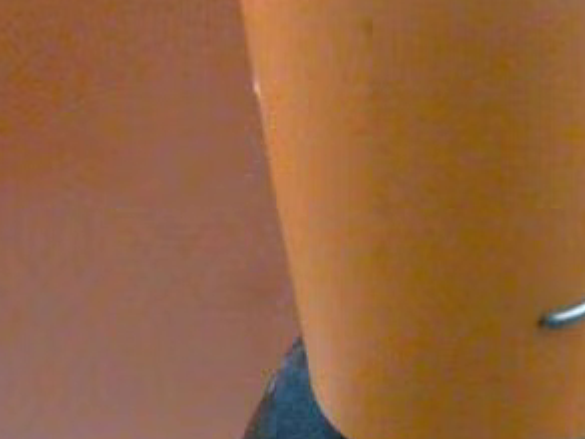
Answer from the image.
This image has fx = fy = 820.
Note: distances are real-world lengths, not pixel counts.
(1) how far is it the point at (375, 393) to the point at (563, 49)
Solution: about 26 mm
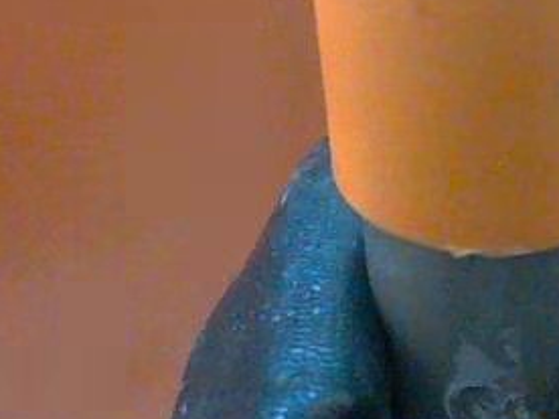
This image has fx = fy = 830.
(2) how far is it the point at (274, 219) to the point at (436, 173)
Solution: about 24 mm
